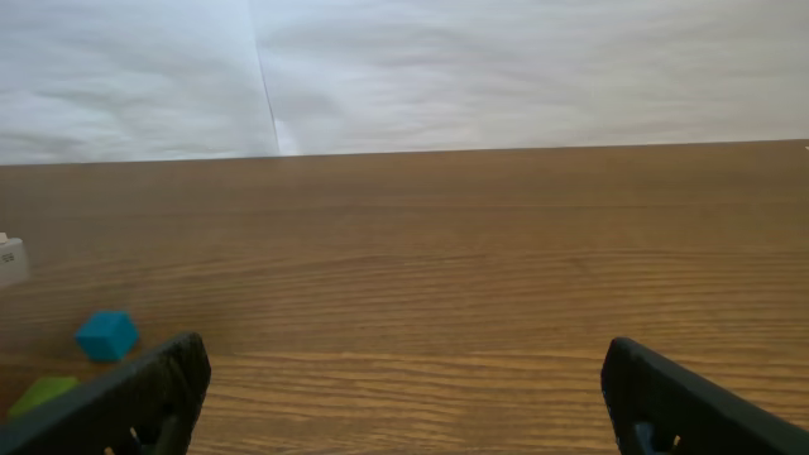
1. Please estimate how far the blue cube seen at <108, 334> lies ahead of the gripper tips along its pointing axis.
15.9 cm
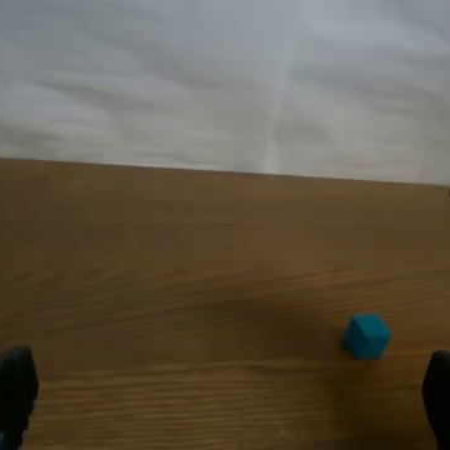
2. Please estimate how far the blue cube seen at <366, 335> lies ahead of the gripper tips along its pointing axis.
20.1 cm
